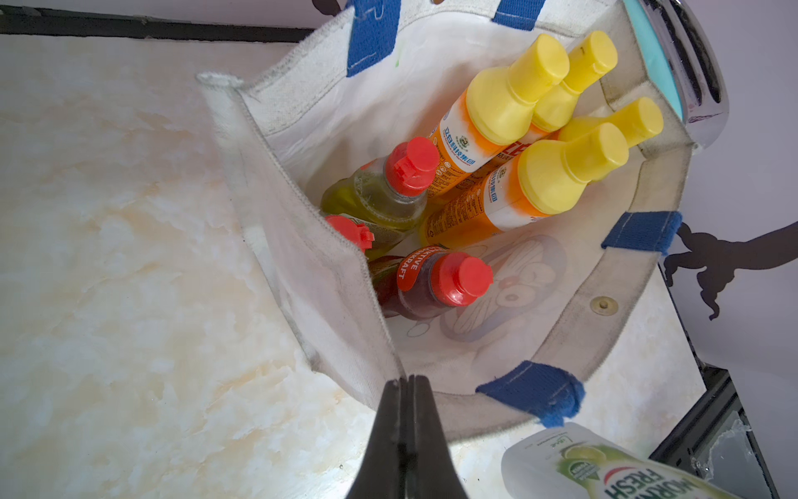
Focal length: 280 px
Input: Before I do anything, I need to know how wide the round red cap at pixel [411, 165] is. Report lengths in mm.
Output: 29 mm
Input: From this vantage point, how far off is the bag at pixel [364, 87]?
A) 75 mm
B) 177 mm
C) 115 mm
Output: B
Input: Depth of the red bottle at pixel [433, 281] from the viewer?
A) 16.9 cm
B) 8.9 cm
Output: A
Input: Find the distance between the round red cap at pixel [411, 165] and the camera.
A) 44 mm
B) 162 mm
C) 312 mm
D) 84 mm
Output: B
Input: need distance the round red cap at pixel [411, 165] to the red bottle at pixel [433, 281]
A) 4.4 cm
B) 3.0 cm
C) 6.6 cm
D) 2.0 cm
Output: C
